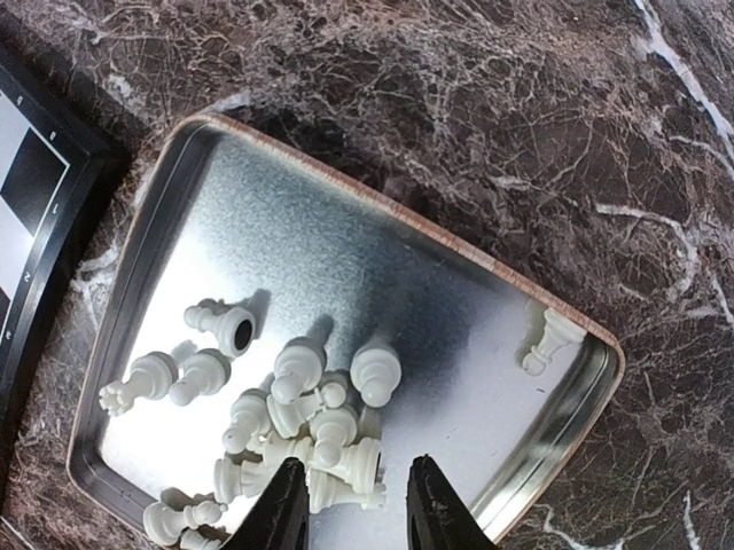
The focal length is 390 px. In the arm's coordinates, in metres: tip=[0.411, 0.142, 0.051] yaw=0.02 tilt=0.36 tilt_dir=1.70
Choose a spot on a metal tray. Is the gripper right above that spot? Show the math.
Metal tray: pixel (243, 217)
Where the gripper would land: (362, 423)
Error right in the image ≈ -0.038 m
Error up in the image ≈ 0.069 m
Image right, in the arm's axes = (cos(yaw), sin(yaw)) = (cos(0.02), sin(0.02)) = (1.000, 0.020)
Image up, in the arm's axes = (-sin(yaw), cos(yaw)) = (-0.020, 1.000)
Move = error right × image right + error up × image up = -0.038 × (1.000, 0.020) + 0.069 × (-0.020, 1.000) = (-0.039, 0.068) m
Target = tip + move = (0.411, 0.142) + (-0.039, 0.068) = (0.372, 0.210) m
Distance to move = √((-0.039)² + 0.068²) = 0.078 m
Lined up (within 0.02 m)? 0.078 ≥ 0.02, so no
